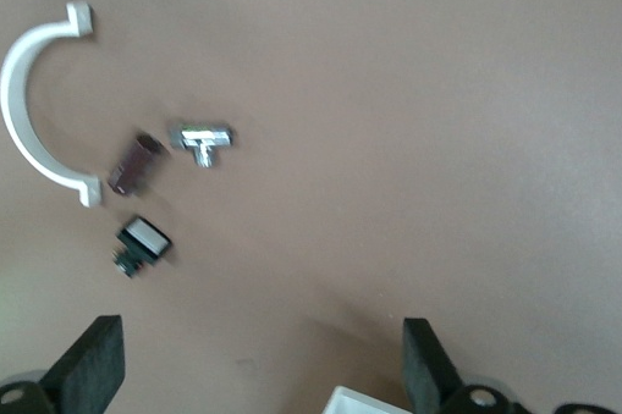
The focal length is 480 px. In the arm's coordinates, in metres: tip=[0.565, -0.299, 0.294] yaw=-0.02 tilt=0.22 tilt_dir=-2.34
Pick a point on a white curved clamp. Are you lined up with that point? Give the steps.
White curved clamp: at (14, 90)
Spot straight below the gripper: (329, 151)
Offset right in the image ≈ -0.319 m
Offset up in the image ≈ 0.061 m
Image right, in the arm's axes = (cos(yaw), sin(yaw)) = (cos(-0.02), sin(-0.02)) = (1.000, -0.020)
Image up, in the arm's axes = (-sin(yaw), cos(yaw)) = (0.020, 1.000)
Move = offset right × image right + offset up × image up = -0.319 × (1.000, -0.020) + 0.061 × (0.020, 1.000) = (-0.318, 0.067) m
Target = tip + move = (0.565, -0.299) + (-0.318, 0.067) = (0.247, -0.232) m
Distance to move = √((-0.318)² + 0.067²) = 0.325 m
Lined up (within 0.02 m)? 0.325 ≥ 0.02, so no
